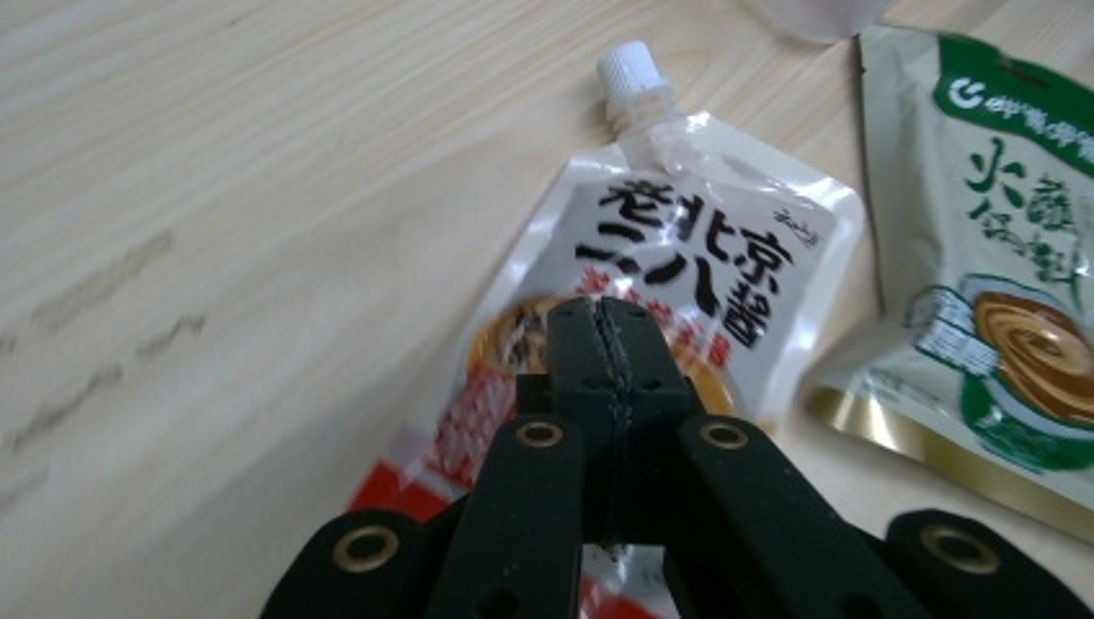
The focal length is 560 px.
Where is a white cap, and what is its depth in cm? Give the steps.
Position in the image: (633, 78)
Opposite edges: (604, 88), (652, 62)
Span in pixels = √((652 - 604)² + (88 - 62)²) = 55 px
Physical span ≈ 1.7 cm
Depth = focal length · physical span / span in pixels = 560 · 1.7 / 55 = 17.3 cm
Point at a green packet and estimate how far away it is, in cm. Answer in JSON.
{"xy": [963, 380], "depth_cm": 15.4}
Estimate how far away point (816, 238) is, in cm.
18.5
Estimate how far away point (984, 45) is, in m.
0.218
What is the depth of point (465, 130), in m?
0.183
